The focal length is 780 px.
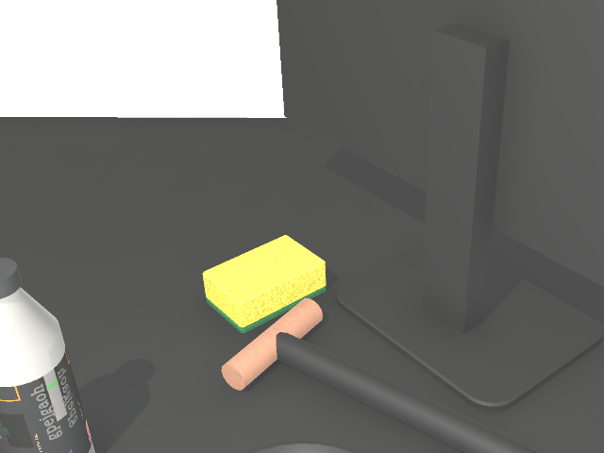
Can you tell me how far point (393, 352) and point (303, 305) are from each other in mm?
94

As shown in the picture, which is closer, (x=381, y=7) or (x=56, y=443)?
(x=56, y=443)

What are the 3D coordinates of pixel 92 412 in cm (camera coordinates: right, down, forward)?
(-17.6, 15.6, 66.2)

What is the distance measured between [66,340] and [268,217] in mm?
274

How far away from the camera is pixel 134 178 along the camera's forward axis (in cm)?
100.9

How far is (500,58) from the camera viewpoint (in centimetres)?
57.4

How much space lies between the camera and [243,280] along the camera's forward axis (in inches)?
29.34

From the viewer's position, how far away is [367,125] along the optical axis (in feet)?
2.474

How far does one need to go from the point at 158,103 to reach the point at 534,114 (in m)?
0.701

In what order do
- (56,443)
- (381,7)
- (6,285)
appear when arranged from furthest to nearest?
(381,7) → (56,443) → (6,285)

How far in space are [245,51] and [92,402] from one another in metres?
0.589

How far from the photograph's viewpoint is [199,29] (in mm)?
1088

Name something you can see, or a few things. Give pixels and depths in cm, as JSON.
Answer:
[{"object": "sponge", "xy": [264, 282], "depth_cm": 74.1}, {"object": "bottle", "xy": [24, 366], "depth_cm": 52.9}]

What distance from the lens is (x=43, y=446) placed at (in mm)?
568

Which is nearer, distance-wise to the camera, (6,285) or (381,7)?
(6,285)

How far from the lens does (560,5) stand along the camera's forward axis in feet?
1.726

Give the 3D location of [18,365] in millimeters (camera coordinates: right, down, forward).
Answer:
(-188, 92, 527)

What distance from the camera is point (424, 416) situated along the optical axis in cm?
60.7
